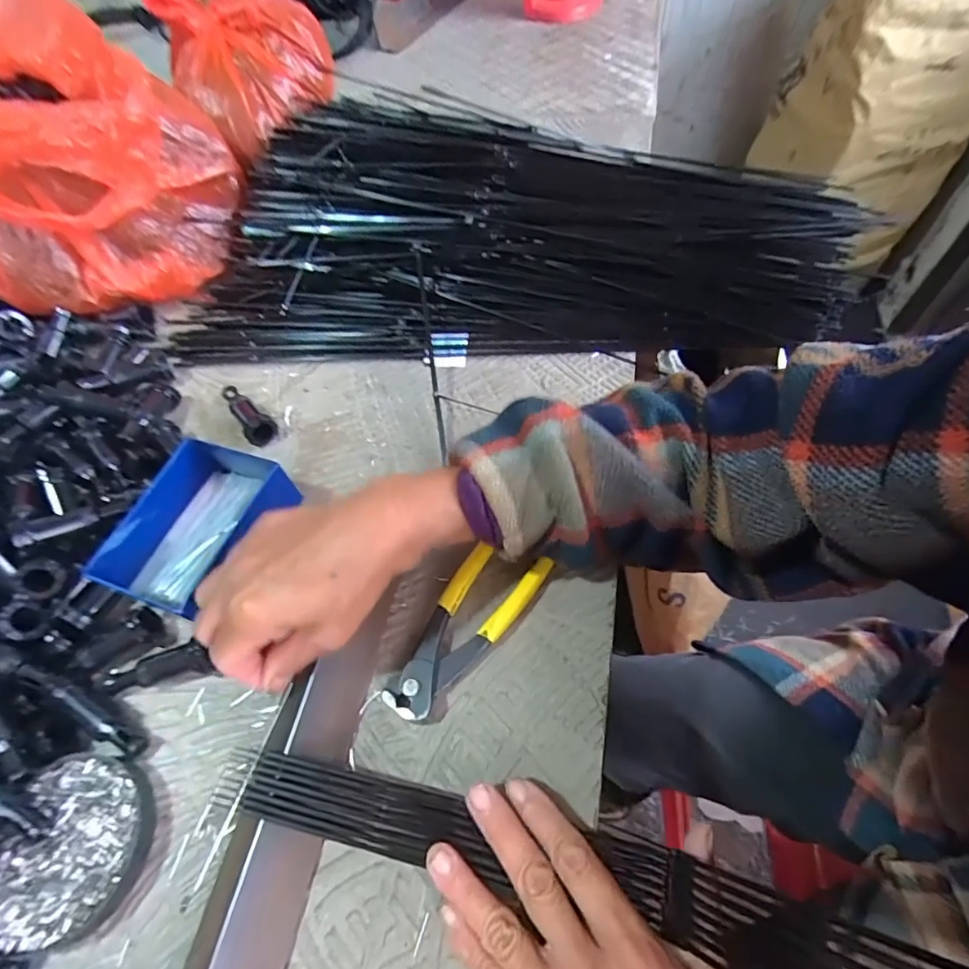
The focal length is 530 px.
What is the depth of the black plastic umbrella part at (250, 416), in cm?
41.7
